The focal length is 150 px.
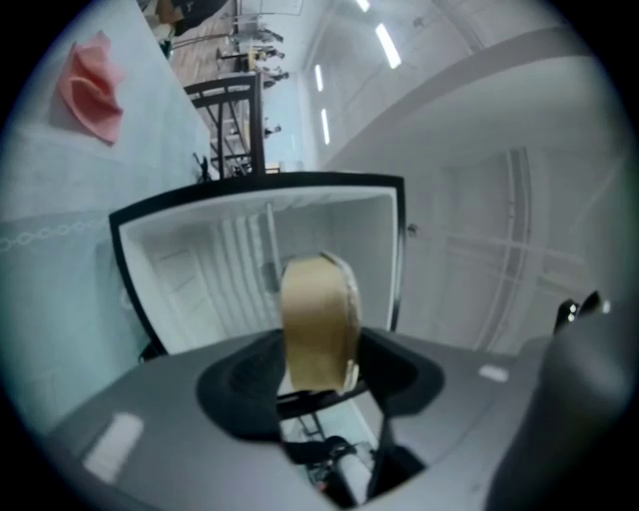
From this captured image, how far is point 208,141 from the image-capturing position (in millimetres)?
487

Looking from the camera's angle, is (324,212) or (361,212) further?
(324,212)

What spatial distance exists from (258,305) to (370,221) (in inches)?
14.19

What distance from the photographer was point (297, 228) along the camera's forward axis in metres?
0.380

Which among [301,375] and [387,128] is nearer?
[301,375]

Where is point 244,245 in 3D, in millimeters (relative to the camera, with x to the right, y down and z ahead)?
(-188, -25, 345)

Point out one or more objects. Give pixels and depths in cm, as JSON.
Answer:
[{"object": "container", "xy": [318, 317], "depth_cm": 8.6}]

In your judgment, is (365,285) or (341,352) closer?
(341,352)

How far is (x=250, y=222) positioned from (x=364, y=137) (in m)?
1.737

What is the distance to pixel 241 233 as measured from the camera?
13.24 inches

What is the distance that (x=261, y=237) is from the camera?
1.165ft

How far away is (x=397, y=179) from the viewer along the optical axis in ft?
0.713

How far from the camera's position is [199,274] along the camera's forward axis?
309mm

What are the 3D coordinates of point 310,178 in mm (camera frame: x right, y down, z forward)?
(-13, -96, 174)

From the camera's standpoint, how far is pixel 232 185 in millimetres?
147

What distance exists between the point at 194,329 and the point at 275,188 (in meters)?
0.317

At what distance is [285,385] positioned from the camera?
0.255m

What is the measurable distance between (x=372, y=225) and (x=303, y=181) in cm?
16.0
